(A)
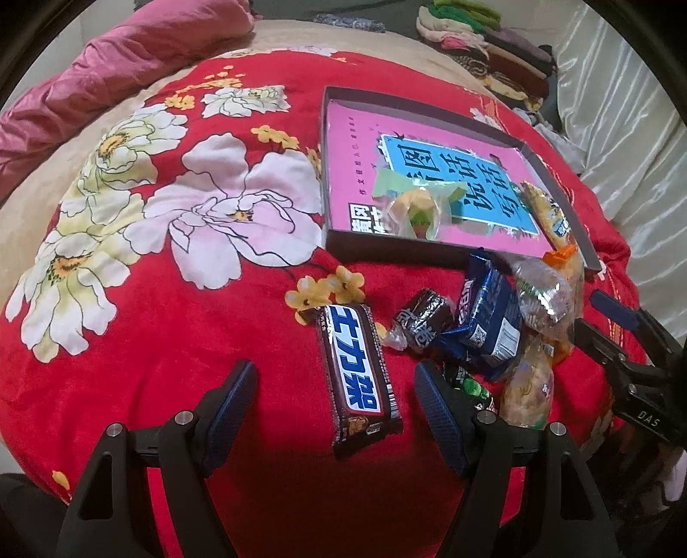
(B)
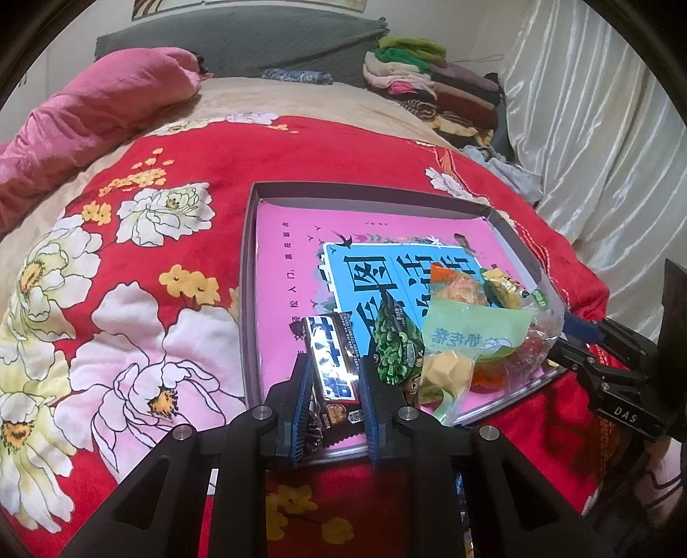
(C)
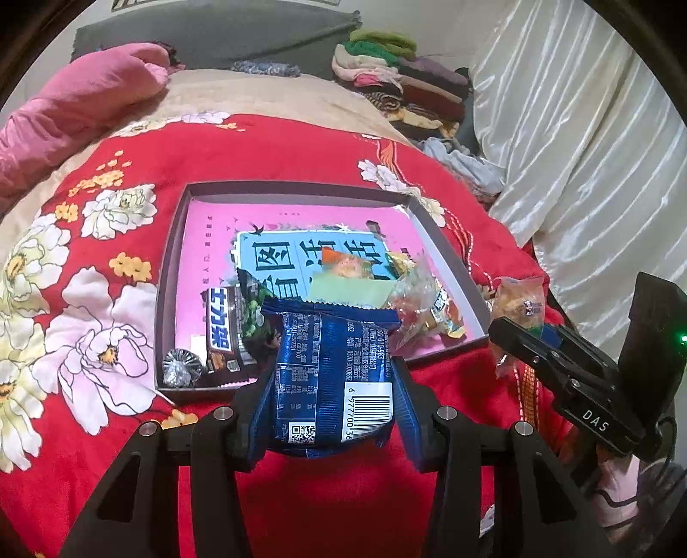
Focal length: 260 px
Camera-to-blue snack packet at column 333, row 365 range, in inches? 4.0 inches.
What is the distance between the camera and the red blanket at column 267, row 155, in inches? 15.0 inches.
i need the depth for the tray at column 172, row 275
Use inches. 7.6 inches.
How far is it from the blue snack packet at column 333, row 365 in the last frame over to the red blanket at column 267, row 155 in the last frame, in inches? 15.6 inches.
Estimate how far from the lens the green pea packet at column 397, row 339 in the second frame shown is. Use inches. 4.9 inches.
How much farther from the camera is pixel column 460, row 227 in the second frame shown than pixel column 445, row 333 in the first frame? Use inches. 6.3 inches.
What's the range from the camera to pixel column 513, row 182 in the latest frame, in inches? 45.3 inches.
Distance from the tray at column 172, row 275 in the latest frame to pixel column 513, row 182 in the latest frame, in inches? 63.2 inches.
